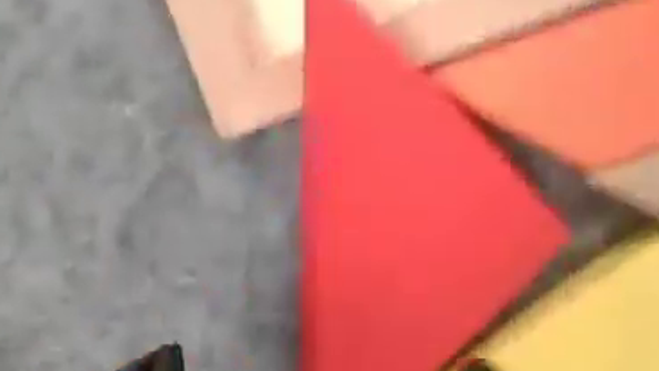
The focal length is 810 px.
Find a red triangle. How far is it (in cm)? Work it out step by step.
Pixel: (428, 233)
Edge pixels: (303, 227), (564, 229)
Size in pixels = sqrt((564 - 303)**2 + (229 - 227)**2) = 261 px
Real size ~ 4.7 cm
Depth = focal length * real size / size in pixels = 810 * 4.7 / 261 = 14.6 cm
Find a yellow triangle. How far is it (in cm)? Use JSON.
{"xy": [634, 359], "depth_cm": 14.8}
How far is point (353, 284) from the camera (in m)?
0.137
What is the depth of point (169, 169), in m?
0.140
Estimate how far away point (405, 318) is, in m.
0.141
